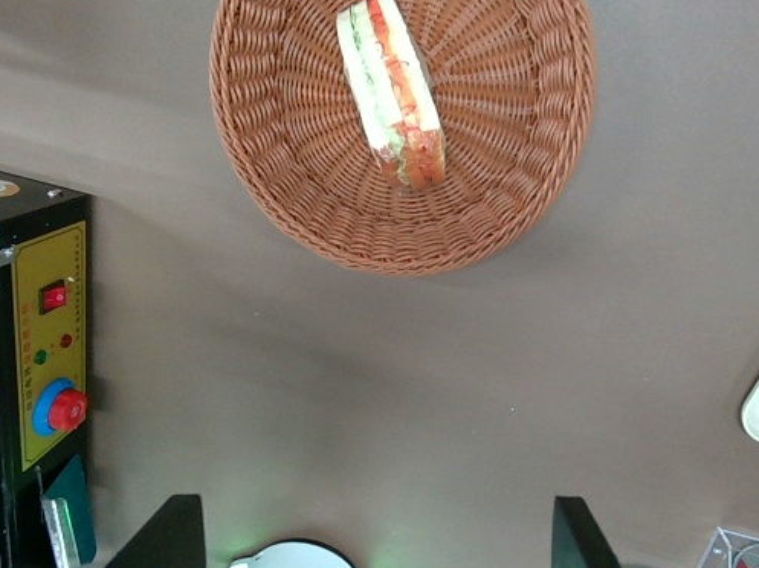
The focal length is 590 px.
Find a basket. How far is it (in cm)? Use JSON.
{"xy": [513, 170], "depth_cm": 50.0}
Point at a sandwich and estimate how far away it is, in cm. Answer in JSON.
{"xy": [388, 87], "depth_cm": 39.9}
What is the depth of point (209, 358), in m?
0.62
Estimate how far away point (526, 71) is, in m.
0.47
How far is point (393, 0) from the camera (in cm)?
43.5
